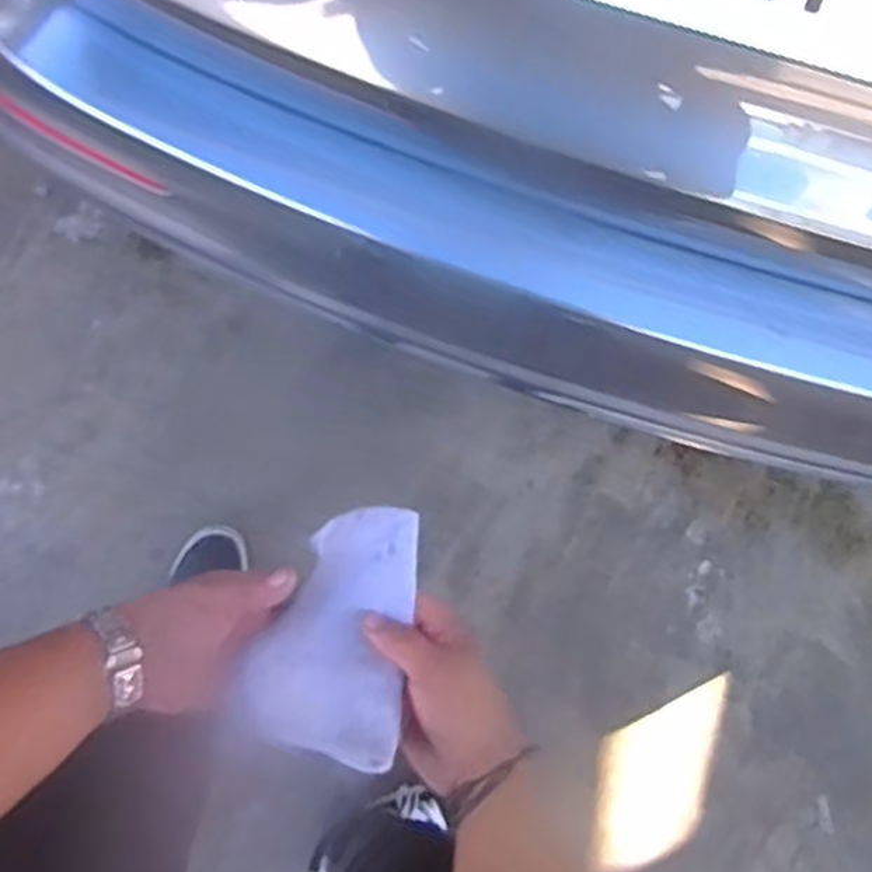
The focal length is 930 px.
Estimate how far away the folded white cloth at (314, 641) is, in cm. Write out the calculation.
Opposite edges: (385, 507), (354, 771)
Physical size: about 16.8 cm
Apparent size = sqrt((385 - 354)^2 + (771 - 507)^2) = 266 px
Depth = focal length * physical size / apparent size = 930 * 16.8 / 266 = 58.7 cm
